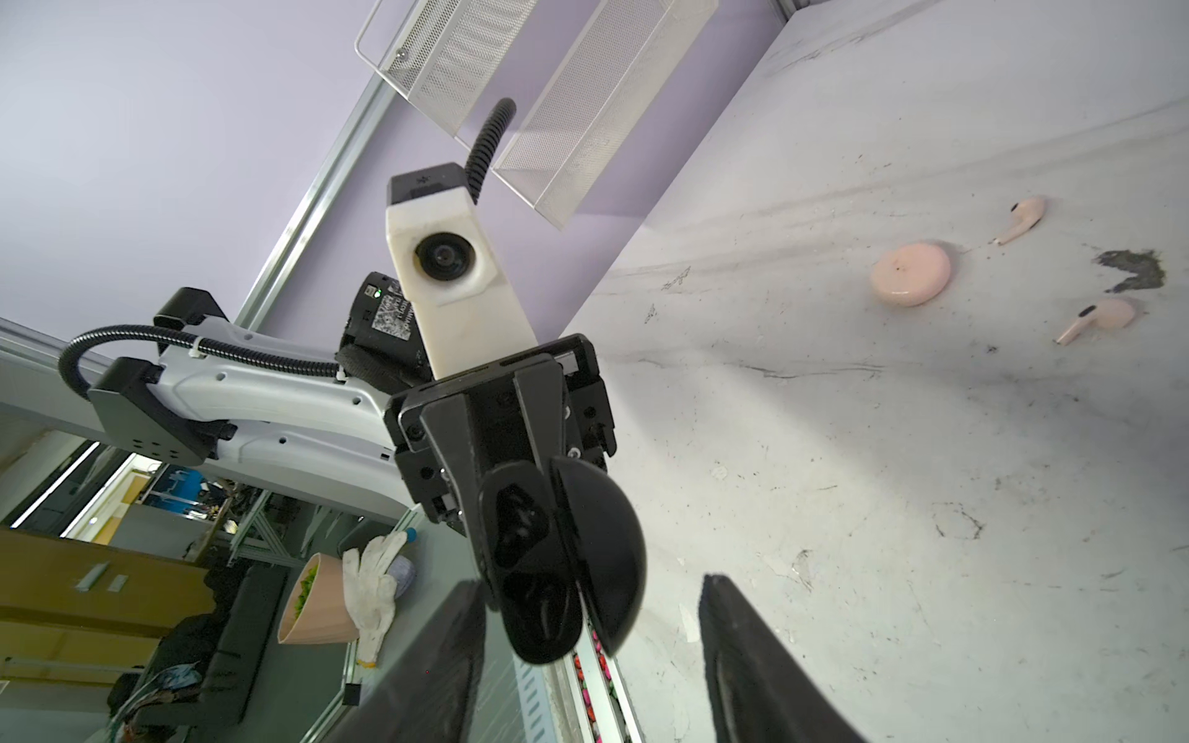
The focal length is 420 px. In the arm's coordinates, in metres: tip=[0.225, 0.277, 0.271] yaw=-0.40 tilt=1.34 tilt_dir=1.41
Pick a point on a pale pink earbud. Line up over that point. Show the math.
Pale pink earbud: pixel (1030, 210)
Going straight down, the gripper lands at: (606, 606)
Error right in the picture ≈ 0.191 m
Error up in the picture ≈ 0.240 m
Picture right, in the arm's axes = (cos(yaw), sin(yaw)) = (cos(-0.40), sin(-0.40)) = (0.921, -0.389)
Picture up, in the arm's axes = (-sin(yaw), cos(yaw)) = (0.389, 0.921)
Move = error right · picture right + error up · picture up = 0.191 · (0.921, -0.389) + 0.240 · (0.389, 0.921) = (0.269, 0.147) m
Target = tip + move = (0.225, 0.277) + (0.269, 0.147) = (0.494, 0.424) m
Distance to move = √(0.269² + 0.147²) = 0.307 m
Lined up before moving (within 0.02 m)? 0.307 ≥ 0.02, so no
